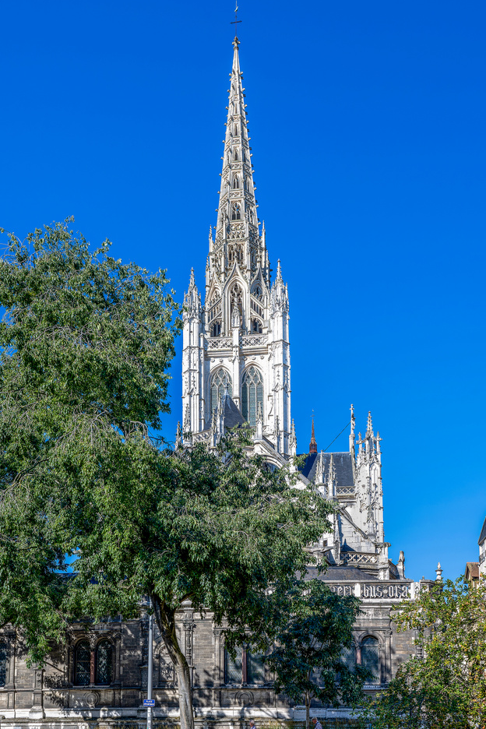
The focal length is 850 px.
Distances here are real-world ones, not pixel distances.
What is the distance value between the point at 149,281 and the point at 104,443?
5763 millimetres

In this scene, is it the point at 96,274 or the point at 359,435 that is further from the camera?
the point at 359,435

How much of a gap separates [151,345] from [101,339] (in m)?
1.64

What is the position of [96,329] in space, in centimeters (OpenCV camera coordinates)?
(-363, -87, 2100)

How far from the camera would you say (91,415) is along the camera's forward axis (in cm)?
2116

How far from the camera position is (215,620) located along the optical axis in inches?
913

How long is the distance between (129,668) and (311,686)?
441 inches

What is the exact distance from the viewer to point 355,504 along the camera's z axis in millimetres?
71264

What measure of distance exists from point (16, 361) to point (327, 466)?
5324cm

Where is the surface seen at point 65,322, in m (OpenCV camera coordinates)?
(-4.51, -1.05, 21.50)

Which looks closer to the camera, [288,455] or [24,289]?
[24,289]

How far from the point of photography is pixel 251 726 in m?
29.7

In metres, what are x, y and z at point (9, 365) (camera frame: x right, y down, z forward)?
(-6.66, 0.04, 24.17)

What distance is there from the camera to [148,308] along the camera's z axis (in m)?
22.9

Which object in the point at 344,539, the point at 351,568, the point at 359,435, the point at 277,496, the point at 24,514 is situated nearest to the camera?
the point at 24,514

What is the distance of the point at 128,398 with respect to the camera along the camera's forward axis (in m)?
22.4

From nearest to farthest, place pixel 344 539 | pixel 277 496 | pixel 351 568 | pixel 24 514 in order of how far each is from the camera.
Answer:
1. pixel 24 514
2. pixel 277 496
3. pixel 351 568
4. pixel 344 539

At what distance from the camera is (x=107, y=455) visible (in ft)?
63.6

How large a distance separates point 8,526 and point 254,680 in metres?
18.2

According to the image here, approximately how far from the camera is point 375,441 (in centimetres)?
7144

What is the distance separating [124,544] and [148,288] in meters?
7.17

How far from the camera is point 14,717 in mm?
35574

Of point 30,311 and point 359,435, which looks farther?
point 359,435
